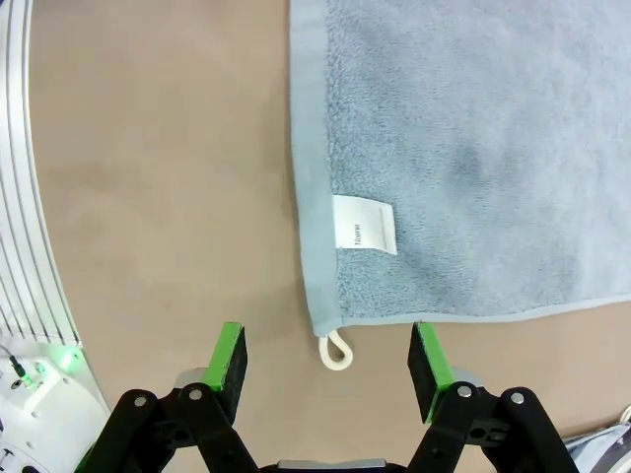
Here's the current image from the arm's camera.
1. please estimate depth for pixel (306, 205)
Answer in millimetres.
185 mm
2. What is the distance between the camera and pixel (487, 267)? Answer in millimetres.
199 mm
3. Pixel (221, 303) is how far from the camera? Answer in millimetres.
207 mm
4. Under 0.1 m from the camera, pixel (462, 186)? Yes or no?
No
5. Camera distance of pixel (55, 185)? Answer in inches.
7.0 in
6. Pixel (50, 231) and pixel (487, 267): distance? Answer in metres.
0.277 m
